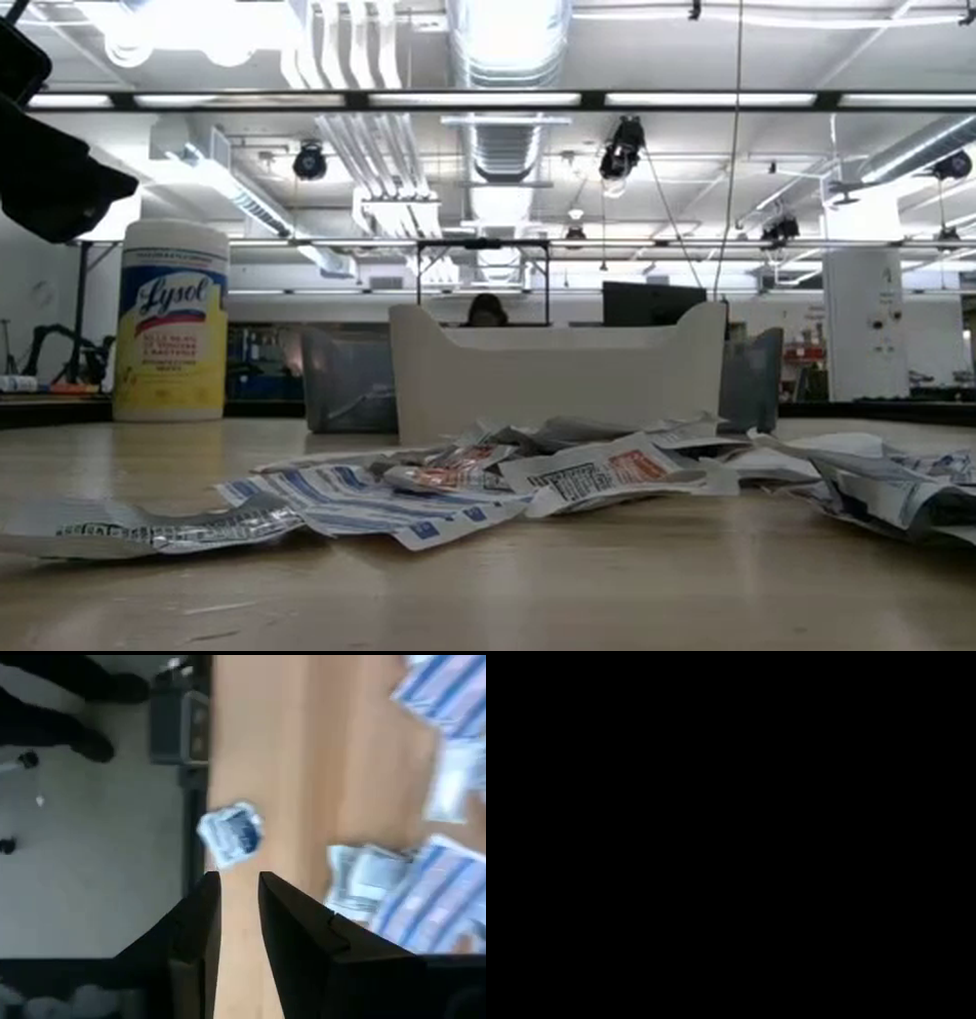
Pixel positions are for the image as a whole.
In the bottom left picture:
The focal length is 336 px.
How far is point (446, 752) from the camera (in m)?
0.208
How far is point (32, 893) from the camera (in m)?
1.354
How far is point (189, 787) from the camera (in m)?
0.257
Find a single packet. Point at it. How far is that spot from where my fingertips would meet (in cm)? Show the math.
Where the fingertips would meet: pixel (247, 890), depth ~ 10.9 cm
Single packet: pixel (231, 835), depth ~ 25.4 cm
Forward = object depth - fingertip depth = 25.4 - 10.9 = 14.5 cm
Right of the fingertips ~ 0.2 cm
Down from the fingertips ~ -1.8 cm
Distance = sqrt(forward**2 + right**2 + down**2) = sqrt(14.5**2 + 0.2**2 + (-1.8)**2) = 14.6 cm
